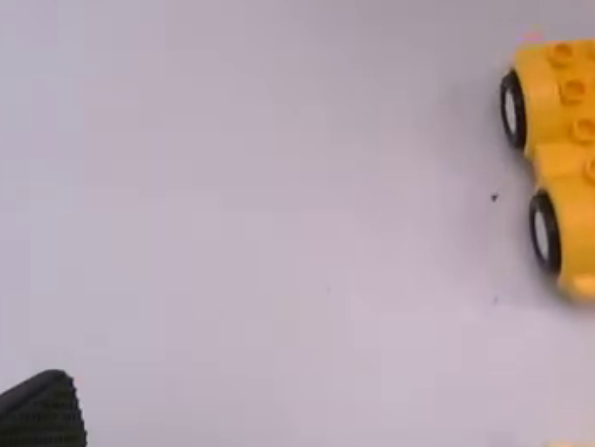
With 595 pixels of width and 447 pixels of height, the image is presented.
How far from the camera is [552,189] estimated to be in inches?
7.76

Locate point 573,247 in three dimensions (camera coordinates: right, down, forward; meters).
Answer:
(0.083, 0.008, 0.190)

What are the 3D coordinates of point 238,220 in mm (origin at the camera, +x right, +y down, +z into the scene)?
(-21, -2, 245)

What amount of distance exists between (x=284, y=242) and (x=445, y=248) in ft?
0.187

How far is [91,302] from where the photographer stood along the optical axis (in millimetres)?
242

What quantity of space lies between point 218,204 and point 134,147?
0.144ft

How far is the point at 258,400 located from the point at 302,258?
49 millimetres

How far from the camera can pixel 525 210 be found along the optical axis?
0.742ft

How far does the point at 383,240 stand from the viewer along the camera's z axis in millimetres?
231

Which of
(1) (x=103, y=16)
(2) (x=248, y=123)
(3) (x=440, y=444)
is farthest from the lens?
(1) (x=103, y=16)

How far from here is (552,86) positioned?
211mm

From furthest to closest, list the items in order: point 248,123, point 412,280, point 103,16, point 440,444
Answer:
point 103,16
point 248,123
point 412,280
point 440,444

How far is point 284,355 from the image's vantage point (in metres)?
0.222

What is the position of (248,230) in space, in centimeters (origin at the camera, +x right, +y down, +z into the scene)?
(-1.7, 0.2, 24.2)

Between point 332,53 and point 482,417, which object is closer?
point 482,417

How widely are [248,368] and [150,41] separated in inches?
5.78

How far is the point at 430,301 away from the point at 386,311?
0.59 inches

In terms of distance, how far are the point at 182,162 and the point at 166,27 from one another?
68mm

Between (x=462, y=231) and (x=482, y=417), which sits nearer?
(x=482, y=417)

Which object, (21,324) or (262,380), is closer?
(262,380)

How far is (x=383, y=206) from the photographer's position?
236 millimetres

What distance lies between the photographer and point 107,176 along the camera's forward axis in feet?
0.859

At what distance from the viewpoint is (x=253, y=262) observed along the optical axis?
237mm
